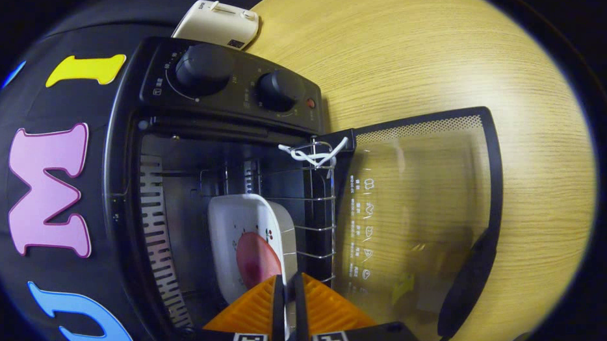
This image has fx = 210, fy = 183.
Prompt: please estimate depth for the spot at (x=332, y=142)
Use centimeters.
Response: 17.3 cm

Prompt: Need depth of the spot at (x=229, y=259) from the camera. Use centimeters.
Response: 19.9 cm

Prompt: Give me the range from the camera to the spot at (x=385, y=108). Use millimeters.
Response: 185 mm

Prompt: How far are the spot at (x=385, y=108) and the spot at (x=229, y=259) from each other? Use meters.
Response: 0.235 m

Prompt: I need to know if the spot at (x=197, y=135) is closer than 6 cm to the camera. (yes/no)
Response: No

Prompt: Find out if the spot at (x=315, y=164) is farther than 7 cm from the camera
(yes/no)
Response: Yes

